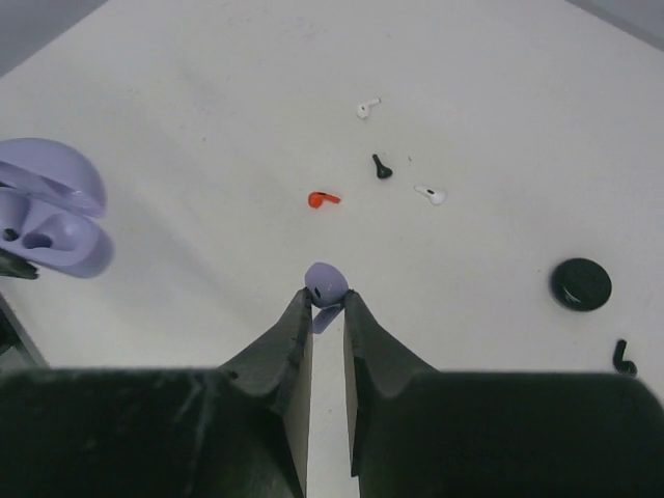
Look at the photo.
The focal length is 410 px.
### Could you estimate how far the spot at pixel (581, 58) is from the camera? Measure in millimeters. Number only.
454

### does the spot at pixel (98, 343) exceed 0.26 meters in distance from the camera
Yep

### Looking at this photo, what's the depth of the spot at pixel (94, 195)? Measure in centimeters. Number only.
13.8

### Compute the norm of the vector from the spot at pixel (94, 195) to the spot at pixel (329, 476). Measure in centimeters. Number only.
30.1

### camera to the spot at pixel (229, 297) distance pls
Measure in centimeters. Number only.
40.1

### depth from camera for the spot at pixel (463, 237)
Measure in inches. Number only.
15.7

